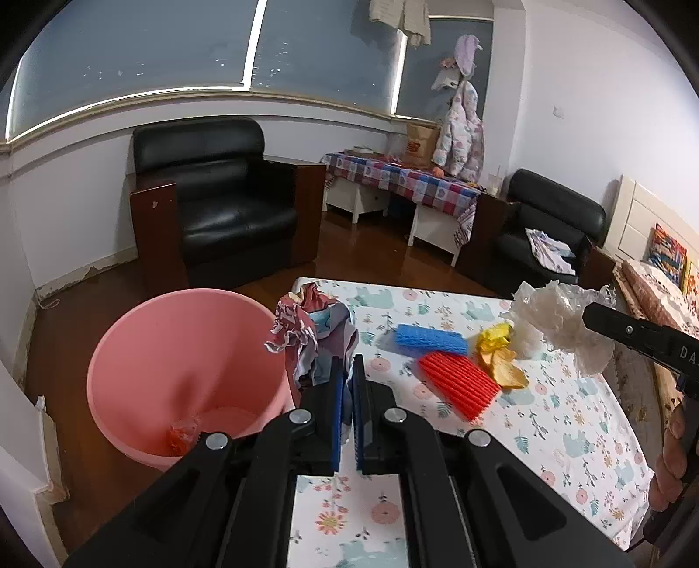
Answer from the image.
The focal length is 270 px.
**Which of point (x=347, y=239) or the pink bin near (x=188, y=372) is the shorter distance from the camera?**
The pink bin near (x=188, y=372) sits closer.

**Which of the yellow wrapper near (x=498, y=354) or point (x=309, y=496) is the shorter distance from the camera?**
Point (x=309, y=496) sits closer.

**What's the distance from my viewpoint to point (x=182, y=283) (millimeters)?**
About 935 mm.

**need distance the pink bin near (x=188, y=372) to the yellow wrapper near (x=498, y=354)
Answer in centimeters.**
It comes to 42.2 cm.

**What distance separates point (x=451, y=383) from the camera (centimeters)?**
I'd estimate 26.2 cm.

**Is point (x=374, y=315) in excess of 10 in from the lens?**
Yes

